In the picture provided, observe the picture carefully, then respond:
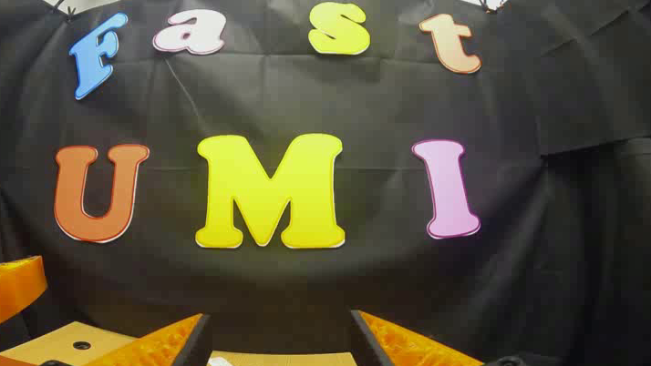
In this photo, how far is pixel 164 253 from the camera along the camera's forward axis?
0.652 meters

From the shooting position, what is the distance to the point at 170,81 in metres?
0.726

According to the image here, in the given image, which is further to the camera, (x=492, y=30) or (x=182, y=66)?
(x=492, y=30)

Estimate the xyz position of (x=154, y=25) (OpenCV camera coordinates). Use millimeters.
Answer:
(-562, -637, 746)

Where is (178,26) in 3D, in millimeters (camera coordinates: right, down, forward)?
(-465, -604, 757)

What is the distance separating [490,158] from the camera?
32.75 inches

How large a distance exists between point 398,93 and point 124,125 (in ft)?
2.712

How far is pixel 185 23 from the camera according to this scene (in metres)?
0.770

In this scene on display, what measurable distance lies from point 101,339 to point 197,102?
2.776 ft

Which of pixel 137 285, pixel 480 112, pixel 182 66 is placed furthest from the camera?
pixel 480 112

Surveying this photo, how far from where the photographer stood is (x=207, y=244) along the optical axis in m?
0.677

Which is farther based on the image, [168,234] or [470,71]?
[470,71]

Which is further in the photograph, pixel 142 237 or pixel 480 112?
pixel 480 112

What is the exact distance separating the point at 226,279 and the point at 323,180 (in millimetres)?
378

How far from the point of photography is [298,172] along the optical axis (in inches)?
29.22

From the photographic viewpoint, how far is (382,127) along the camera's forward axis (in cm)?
81.1

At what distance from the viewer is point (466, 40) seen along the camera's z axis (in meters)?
0.925

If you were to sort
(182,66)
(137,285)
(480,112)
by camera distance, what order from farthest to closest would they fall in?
(480,112)
(182,66)
(137,285)

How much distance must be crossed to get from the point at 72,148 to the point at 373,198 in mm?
907

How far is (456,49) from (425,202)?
2.213 ft

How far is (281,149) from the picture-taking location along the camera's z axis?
0.752 meters

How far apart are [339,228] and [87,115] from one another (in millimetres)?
849

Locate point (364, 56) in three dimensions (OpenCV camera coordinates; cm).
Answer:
(13.8, -45.8, 86.1)
